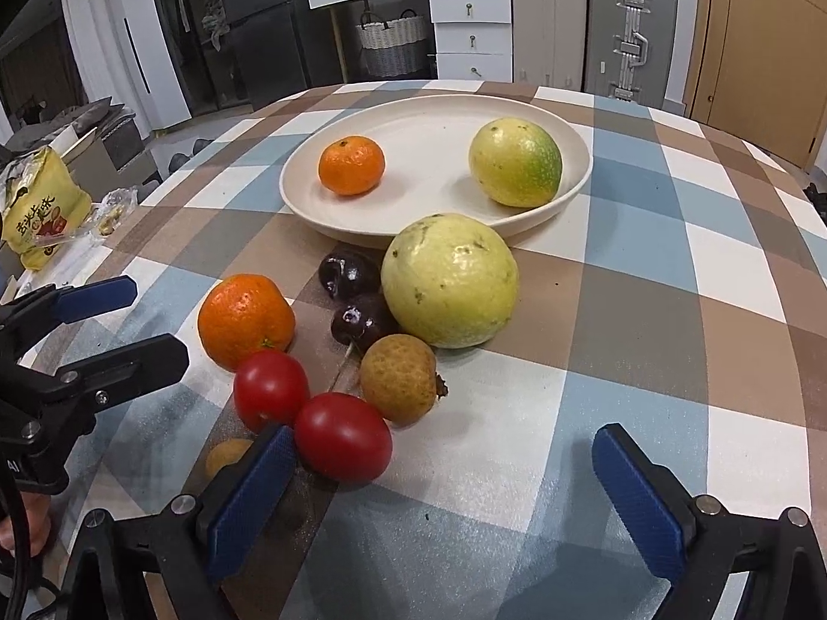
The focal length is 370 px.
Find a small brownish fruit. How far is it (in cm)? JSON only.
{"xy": [401, 384], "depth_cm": 11.2}
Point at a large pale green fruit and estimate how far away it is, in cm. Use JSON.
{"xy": [448, 274], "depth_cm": 11.1}
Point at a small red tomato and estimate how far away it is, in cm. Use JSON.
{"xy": [341, 436], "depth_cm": 10.0}
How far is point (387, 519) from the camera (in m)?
0.11
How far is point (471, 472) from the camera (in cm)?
11.8
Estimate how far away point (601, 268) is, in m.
0.17
